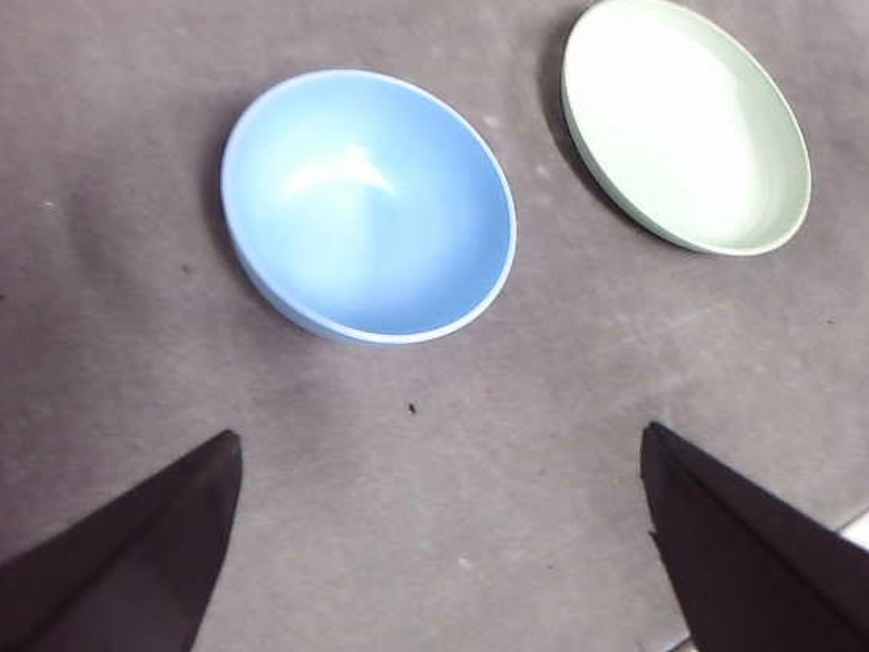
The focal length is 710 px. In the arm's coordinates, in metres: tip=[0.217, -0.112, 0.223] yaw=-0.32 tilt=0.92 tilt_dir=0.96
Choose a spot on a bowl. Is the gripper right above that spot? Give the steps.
Bowl: at (366, 200)
Where the gripper would land: (268, 580)
Gap right in the picture ≈ 0.027 m
Gap up in the picture ≈ 0.181 m
Picture right, in the arm's axes = (cos(yaw), sin(yaw)) = (cos(-0.32), sin(-0.32)) = (0.949, -0.315)
Picture up, in the arm's axes = (-sin(yaw), cos(yaw)) = (0.315, 0.949)
Move = gap right · picture right + gap up · picture up = 0.027 · (0.949, -0.315) + 0.181 · (0.315, 0.949) = (0.083, 0.163) m
New position = tip + move = (0.217, -0.112) + (0.083, 0.163) = (0.300, 0.051) m
Length of the move = √(0.083² + 0.163²) = 0.183 m
Lined up (within 0.02 m)? 0.183 ≥ 0.02, so no
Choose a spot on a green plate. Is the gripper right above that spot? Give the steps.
Green plate: at (685, 129)
Where the gripper would land: (268, 580)
Gap right in the picture ≈ 0.254 m
Gap up in the picture ≈ 0.300 m
Picture right, in the arm's axes = (cos(yaw), sin(yaw)) = (cos(-0.32), sin(-0.32)) = (0.949, -0.315)
Picture up, in the arm's axes = (-sin(yaw), cos(yaw)) = (0.315, 0.949)
Move = gap right · picture right + gap up · picture up = 0.254 · (0.949, -0.315) + 0.300 · (0.315, 0.949) = (0.336, 0.205) m
New position = tip + move = (0.217, -0.112) + (0.336, 0.205) = (0.553, 0.093) m
Length of the move = √(0.336² + 0.205²) = 0.394 m
Lined up (within 0.02 m)? 0.394 ≥ 0.02, so no
